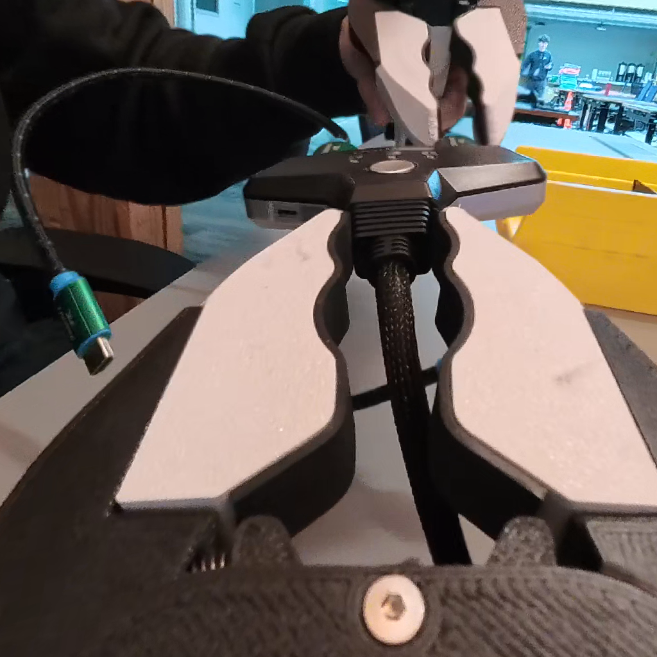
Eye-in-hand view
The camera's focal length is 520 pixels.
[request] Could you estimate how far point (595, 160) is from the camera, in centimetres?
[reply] 52.7 cm
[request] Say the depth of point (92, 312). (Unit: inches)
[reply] 7.7 in
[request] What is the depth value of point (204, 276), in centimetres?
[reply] 42.5 cm
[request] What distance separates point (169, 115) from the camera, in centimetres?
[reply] 40.7 cm
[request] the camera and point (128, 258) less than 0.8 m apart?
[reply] yes
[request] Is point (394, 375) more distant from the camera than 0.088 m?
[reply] yes
